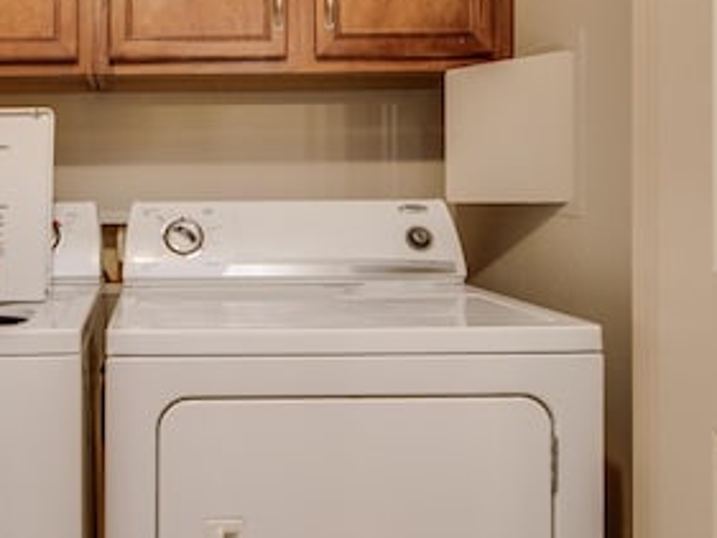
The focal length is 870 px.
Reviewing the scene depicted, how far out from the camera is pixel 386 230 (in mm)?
2057

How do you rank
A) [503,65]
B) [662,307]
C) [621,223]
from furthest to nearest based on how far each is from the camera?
[503,65], [621,223], [662,307]

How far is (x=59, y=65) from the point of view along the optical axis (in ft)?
6.02

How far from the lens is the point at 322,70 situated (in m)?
1.98

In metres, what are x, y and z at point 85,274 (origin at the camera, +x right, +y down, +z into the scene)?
(-0.62, 0.01, 1.90)

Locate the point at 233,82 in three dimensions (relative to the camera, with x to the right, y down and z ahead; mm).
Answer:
(-318, -472, 2168)

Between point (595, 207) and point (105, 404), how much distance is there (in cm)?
99

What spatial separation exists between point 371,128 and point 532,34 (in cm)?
49

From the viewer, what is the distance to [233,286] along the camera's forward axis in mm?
1902

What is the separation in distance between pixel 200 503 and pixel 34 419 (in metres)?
0.28

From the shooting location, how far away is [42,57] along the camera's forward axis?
1.82m

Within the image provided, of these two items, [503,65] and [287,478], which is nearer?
[287,478]

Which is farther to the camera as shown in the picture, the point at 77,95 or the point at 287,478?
the point at 77,95

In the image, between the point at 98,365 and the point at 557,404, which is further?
the point at 98,365

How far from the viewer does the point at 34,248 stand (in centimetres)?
164

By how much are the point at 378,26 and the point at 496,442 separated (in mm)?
1022

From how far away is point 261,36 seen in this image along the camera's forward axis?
1.93 metres

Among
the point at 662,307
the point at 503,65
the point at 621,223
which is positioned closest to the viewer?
the point at 662,307

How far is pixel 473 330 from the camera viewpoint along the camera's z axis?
1386 mm

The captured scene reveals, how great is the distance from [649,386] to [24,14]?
1.42 meters

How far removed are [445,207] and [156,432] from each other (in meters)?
1.06

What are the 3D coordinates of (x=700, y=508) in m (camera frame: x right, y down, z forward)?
(0.38, 0.28, 1.12)

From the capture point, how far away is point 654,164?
1.20 m
